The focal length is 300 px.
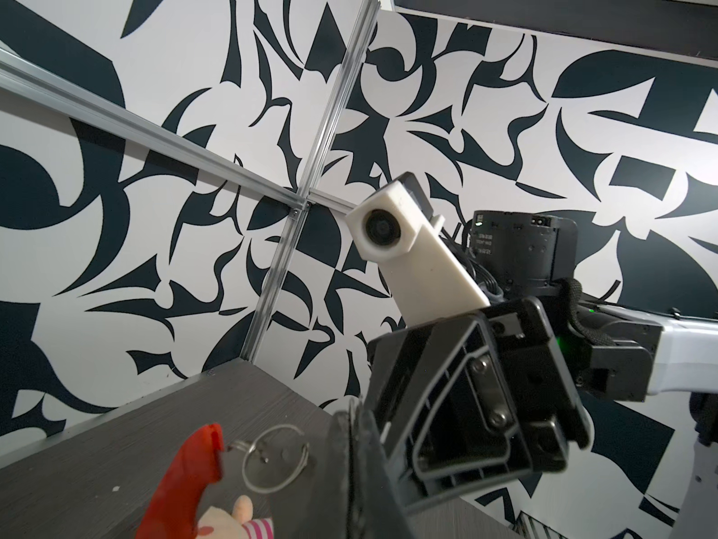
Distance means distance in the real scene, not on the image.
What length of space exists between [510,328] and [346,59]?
2.691ft

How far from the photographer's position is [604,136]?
636mm

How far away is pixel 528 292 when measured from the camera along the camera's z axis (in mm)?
206

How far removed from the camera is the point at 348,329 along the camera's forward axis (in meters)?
0.783

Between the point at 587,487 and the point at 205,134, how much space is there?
96.6 centimetres

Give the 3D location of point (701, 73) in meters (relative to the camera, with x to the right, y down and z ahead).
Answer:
(0.666, -0.357, 0.592)

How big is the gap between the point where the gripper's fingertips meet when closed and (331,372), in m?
0.729

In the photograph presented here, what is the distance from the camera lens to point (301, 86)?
650 mm

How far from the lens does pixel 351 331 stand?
78.1cm

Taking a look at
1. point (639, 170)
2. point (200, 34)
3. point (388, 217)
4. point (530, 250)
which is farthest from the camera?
point (639, 170)

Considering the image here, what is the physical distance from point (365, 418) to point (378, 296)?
678 mm

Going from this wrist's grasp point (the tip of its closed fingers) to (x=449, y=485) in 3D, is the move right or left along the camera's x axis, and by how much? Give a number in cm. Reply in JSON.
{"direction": "right", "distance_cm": 3.6}

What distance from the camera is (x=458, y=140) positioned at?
2.340ft

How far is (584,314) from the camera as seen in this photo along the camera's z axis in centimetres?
24.0

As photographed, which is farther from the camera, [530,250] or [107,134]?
[107,134]

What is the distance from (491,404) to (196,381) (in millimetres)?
655

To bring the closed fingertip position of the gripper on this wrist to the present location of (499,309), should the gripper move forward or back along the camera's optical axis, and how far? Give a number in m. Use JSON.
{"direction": "forward", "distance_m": 0.059}

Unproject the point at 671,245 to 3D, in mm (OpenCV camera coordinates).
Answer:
(610, -44, 607)

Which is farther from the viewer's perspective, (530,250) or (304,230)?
(304,230)

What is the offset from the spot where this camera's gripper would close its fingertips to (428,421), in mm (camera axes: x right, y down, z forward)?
(29, 5, 19)

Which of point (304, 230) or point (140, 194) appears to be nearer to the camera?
point (140, 194)

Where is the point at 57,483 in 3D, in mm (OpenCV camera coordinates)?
(-362, 239, 359)

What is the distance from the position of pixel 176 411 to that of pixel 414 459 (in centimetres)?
57.9

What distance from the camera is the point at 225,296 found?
68.7 cm

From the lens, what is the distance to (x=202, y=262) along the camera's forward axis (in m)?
0.582

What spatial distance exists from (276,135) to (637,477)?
97.6cm

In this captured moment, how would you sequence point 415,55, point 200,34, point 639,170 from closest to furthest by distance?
point 200,34
point 639,170
point 415,55
